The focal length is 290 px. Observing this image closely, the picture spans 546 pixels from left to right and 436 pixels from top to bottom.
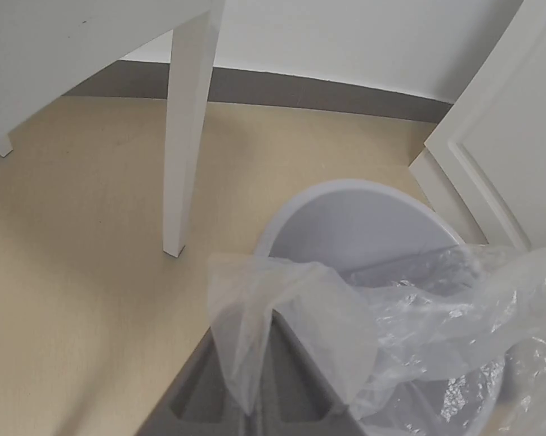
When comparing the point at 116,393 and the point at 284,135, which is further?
the point at 284,135

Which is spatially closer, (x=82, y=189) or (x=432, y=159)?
(x=82, y=189)

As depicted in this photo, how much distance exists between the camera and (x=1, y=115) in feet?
0.196

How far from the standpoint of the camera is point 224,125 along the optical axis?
603 mm

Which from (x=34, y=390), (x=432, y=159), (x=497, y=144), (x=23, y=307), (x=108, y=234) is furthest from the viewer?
(x=432, y=159)

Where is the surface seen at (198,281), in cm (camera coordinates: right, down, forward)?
(-10.4, 9.3, 40.9)

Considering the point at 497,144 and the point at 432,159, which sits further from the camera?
the point at 432,159

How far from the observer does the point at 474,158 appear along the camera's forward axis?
1.721ft

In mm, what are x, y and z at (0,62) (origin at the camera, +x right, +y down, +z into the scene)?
(-74, -38, 50)

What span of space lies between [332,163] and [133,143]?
0.425m

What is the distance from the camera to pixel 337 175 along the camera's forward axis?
0.619 metres

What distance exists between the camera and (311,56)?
0.596 meters

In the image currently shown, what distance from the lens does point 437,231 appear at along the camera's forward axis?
266 mm

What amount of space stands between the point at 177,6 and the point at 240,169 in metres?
0.436

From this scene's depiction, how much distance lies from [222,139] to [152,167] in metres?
0.162

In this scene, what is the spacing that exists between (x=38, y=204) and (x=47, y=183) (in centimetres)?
4.4

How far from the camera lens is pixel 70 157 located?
438 mm

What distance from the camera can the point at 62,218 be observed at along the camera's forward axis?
382 millimetres

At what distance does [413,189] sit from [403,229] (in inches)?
17.78

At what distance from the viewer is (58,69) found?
0.071 meters

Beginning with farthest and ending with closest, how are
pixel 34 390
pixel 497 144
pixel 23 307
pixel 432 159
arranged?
pixel 432 159, pixel 497 144, pixel 23 307, pixel 34 390

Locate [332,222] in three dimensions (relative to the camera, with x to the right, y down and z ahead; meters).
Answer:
(0.058, 0.005, 0.286)

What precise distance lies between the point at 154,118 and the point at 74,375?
482mm
